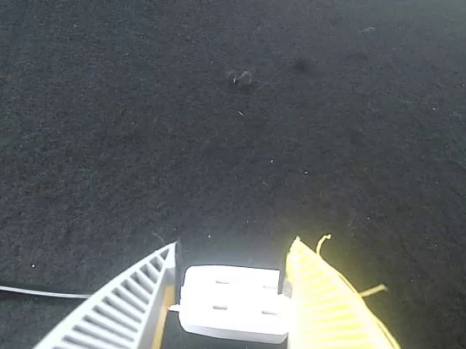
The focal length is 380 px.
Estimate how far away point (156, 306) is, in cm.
9.8
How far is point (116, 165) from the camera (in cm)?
23.5
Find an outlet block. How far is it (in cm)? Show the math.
Position in the image: (233, 302)
Endpoints: (230, 339), (237, 266)
Apparent size = √((237 − 230)² + (339 − 266)²) = 73 px
Real size ≈ 3.2 cm
Depth = focal length × real size / apparent size = 380 × 3.2 / 73 = 16.7 cm
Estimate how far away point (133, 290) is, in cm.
10.1
